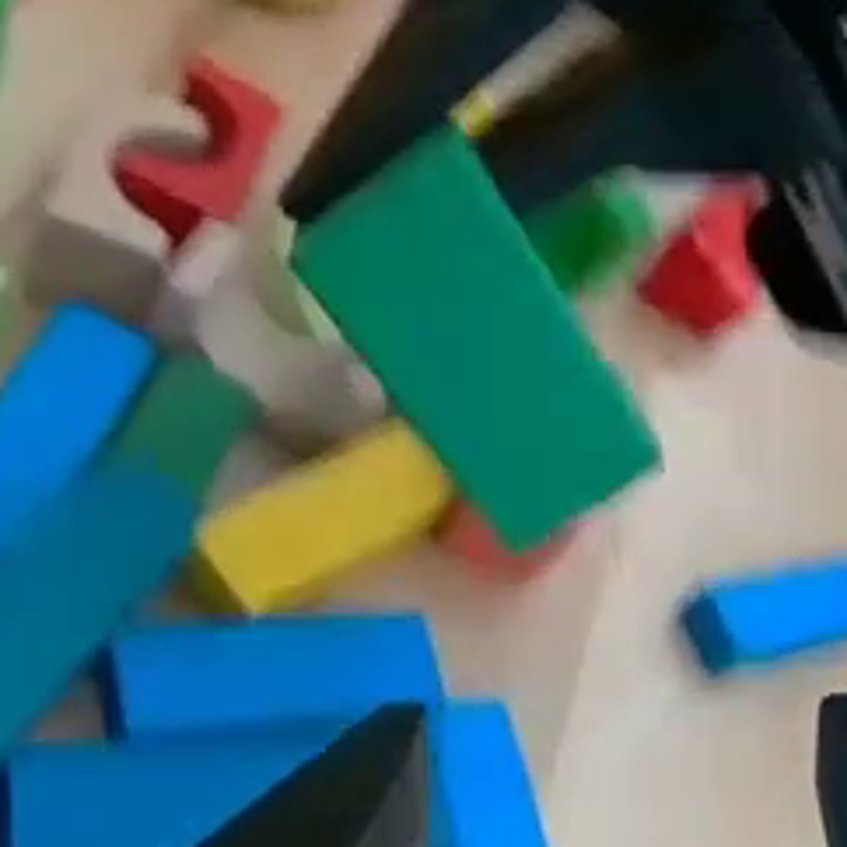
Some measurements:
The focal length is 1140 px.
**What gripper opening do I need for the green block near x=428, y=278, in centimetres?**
Best guess: 3.0 centimetres.

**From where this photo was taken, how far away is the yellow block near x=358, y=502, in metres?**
0.285 metres, roughly.

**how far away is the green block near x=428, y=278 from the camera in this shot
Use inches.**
Its depth is about 6.5 inches.

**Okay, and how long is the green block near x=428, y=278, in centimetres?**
My estimate is 6.0 centimetres.

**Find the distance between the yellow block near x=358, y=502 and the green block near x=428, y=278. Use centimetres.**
Looks like 12.5 centimetres.

